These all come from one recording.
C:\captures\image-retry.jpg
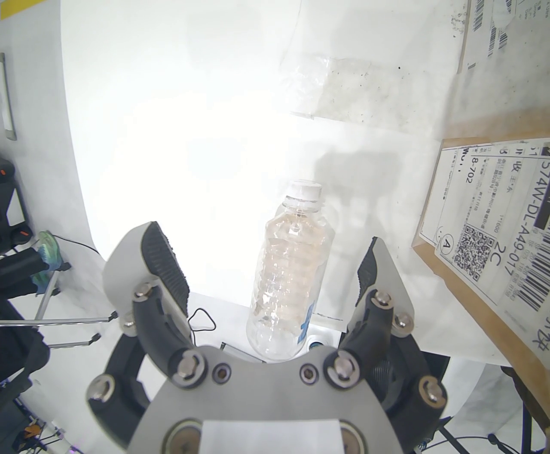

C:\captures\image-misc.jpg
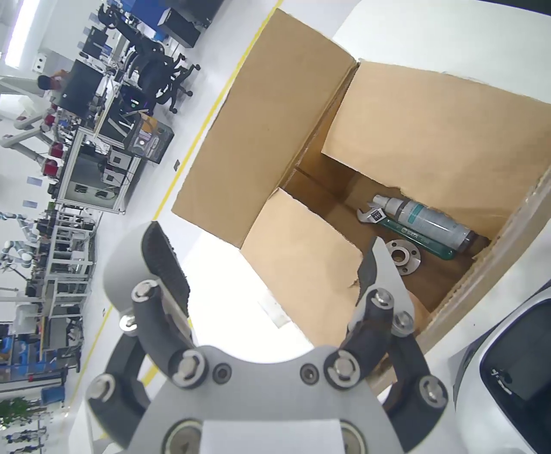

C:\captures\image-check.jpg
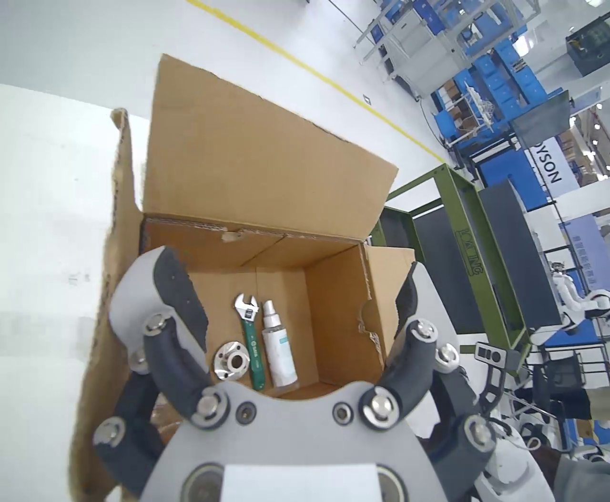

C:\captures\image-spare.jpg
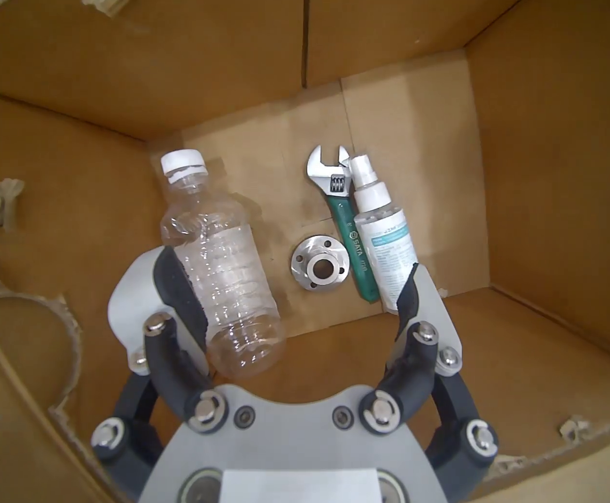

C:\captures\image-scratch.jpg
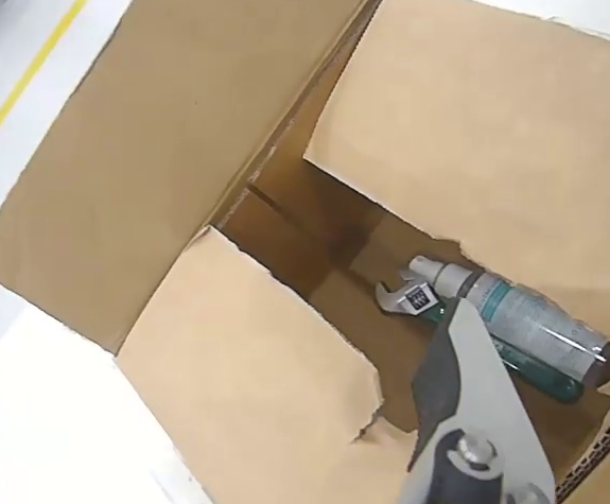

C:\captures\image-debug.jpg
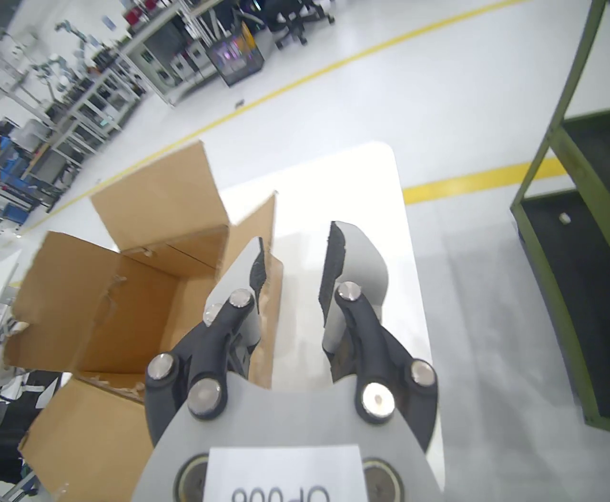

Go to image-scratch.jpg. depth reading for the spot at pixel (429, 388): 4 inches.
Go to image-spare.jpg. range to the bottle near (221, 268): 7 inches.
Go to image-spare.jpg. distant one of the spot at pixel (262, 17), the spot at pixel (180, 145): The spot at pixel (180, 145).
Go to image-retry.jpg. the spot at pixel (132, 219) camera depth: 11 inches.
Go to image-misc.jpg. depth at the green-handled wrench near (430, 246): 11 inches.
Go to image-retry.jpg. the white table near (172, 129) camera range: 8 inches.
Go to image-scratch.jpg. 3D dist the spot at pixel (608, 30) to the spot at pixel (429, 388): 17 inches.
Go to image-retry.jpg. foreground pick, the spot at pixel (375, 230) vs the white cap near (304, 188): The white cap near (304, 188).
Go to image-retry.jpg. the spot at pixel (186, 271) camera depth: 11 inches.
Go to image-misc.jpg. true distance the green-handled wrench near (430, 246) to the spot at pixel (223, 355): 13 inches.
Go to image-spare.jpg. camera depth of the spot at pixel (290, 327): 10 inches.
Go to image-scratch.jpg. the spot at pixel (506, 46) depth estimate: 12 inches.
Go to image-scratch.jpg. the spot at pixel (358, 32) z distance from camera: 14 inches.
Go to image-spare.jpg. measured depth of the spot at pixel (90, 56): 3 inches.
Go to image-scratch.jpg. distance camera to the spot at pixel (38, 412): 22 inches.
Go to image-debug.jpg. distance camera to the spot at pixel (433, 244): 36 inches.
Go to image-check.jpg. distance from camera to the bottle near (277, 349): 14 inches.
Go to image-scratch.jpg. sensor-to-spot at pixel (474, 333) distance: 4 inches.
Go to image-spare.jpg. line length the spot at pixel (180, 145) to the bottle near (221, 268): 5 inches.
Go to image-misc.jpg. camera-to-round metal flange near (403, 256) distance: 12 inches.
